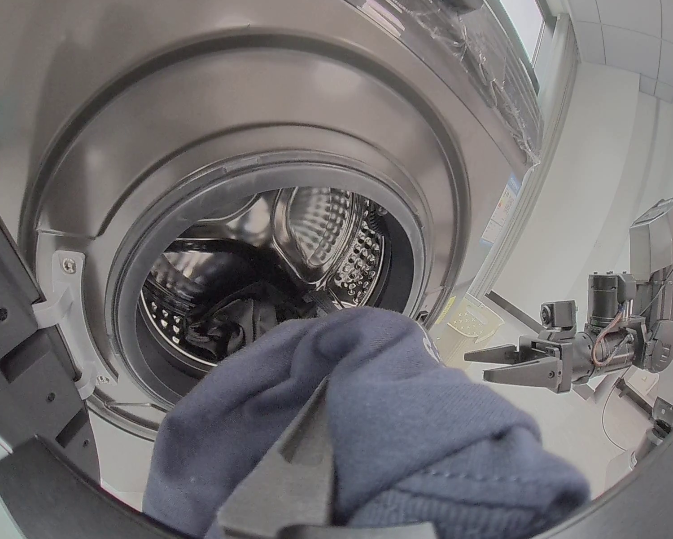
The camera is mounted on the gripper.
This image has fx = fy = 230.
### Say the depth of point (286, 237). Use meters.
About 0.474 meters.

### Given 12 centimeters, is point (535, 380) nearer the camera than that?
no

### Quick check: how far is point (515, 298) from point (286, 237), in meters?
My estimate is 2.375 meters.

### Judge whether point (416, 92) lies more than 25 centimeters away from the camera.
no

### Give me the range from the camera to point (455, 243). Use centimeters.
It's roughly 26.9 centimeters from the lens.

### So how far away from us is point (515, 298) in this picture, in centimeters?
Point (515, 298) sits about 190.8 centimeters away.

